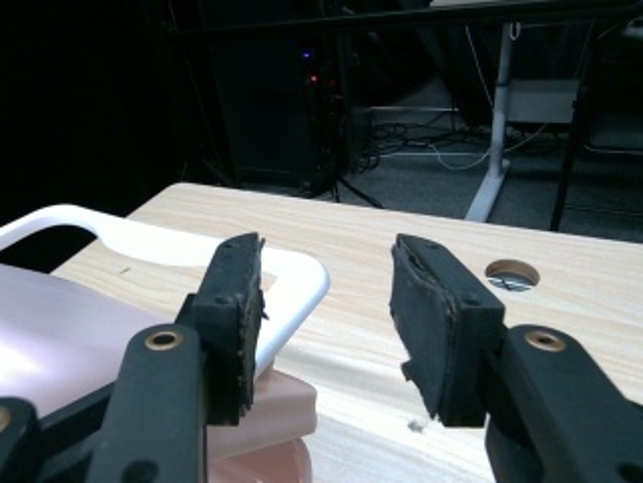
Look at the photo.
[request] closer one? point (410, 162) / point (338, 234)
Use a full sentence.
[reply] In the comparison between point (410, 162) and point (338, 234), the closer to the camera is point (338, 234).
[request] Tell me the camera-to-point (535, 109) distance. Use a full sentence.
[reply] The distance from the camera to point (535, 109) is 5.1 feet.
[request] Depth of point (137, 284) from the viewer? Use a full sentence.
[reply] In camera coordinates, point (137, 284) has a depth of 1.7 feet.
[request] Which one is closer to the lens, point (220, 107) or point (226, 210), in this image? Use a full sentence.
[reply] Depth-wise, of point (220, 107) and point (226, 210), the nearer is point (226, 210).
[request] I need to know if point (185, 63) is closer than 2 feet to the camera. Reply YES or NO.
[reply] NO.
